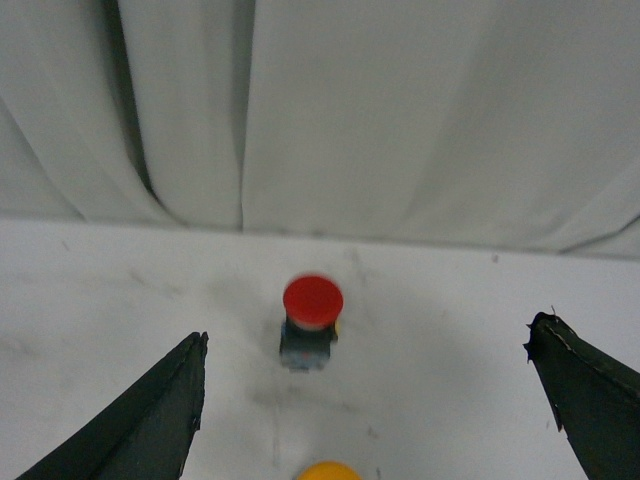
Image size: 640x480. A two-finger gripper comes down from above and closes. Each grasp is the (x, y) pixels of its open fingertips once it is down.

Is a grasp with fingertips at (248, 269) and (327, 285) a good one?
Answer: No

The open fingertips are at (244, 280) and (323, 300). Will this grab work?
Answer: No

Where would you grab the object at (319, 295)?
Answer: [[267, 311], [351, 329]]

